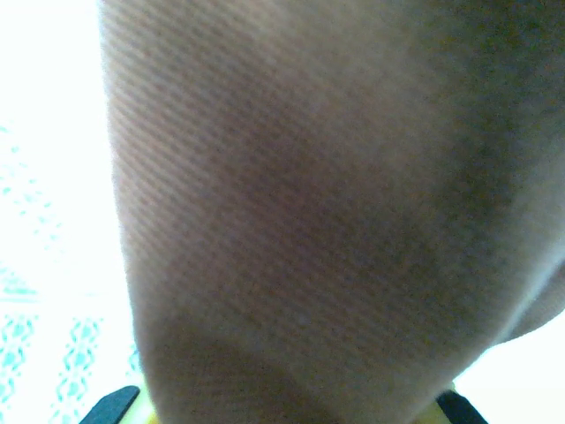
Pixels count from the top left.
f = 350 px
From the viewpoint of this photo, the spot at pixel x=94, y=395 is 76 cm away.
